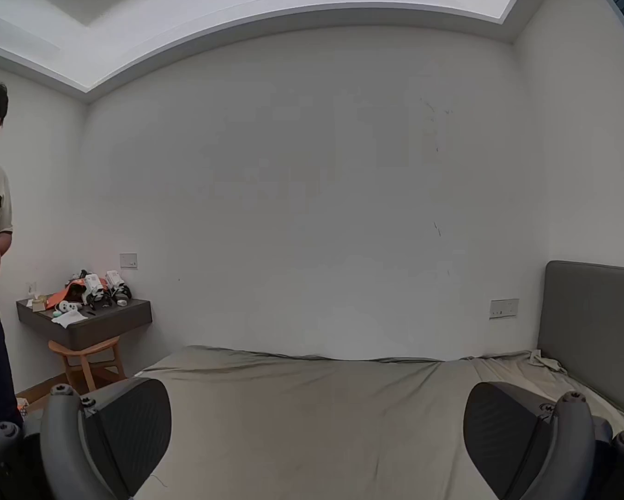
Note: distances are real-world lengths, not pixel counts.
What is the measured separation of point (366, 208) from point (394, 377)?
0.774m

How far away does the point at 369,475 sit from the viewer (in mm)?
493

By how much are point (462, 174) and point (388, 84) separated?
590 mm

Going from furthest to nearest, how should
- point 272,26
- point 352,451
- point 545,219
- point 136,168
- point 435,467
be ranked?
point 136,168 → point 272,26 → point 545,219 → point 352,451 → point 435,467

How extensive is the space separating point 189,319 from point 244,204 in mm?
733

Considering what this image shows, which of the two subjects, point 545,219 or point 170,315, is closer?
point 545,219

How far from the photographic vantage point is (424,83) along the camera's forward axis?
43.83 inches

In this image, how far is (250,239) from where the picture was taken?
1.292 meters

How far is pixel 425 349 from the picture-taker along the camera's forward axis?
1.164 metres

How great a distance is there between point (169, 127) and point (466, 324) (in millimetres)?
2011

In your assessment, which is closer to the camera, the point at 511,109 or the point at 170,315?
the point at 511,109

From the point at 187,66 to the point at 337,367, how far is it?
2008 millimetres

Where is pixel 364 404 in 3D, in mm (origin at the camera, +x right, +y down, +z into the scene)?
(187, 559, 836)

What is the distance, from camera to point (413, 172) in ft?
3.771

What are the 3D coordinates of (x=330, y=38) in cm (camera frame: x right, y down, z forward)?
(9.7, -121.1, 118.5)

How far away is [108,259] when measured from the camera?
1476 mm

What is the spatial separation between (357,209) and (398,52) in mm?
935

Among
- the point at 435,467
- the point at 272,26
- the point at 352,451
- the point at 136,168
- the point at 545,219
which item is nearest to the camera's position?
the point at 435,467

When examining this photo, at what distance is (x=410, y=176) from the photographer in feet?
3.783

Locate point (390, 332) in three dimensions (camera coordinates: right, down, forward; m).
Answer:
(0.378, 0.398, 1.192)

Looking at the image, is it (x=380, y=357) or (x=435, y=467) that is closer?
(x=435, y=467)

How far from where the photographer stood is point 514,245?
1.067 meters

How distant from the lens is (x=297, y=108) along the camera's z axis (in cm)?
123.1
